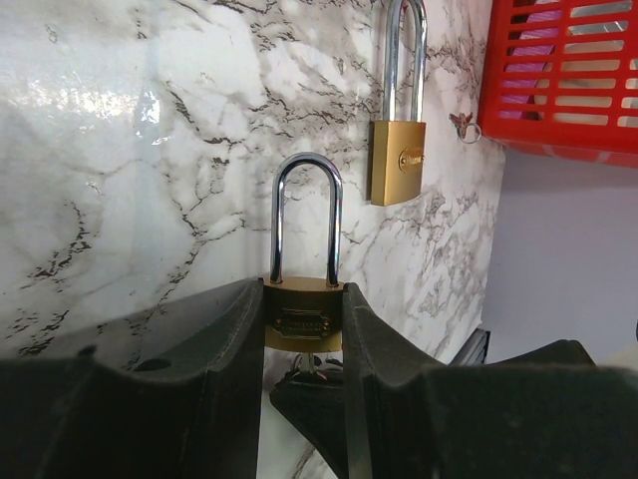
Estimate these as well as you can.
What distance is pixel 381,134 from the camera at (cm)?
approx. 20.3 cm
Could you work out the distance between pixel 336,260 and pixel 282,397 (cm)?
approx. 6.4 cm
Work out how far pixel 173,342 is from pixel 618,75. In cm, please.
approx. 39.2 cm
How far into the scene is pixel 618,75, counting from the camera (cm)?
approx. 32.0 cm
Guess how far pixel 21,411 is from the lens. In cm, please.
approx. 3.2 cm
closer to camera: pixel 282,397 or pixel 173,342?
pixel 173,342
What is the distance between the camera and pixel 274,445 (cm)?
approx. 18.4 cm
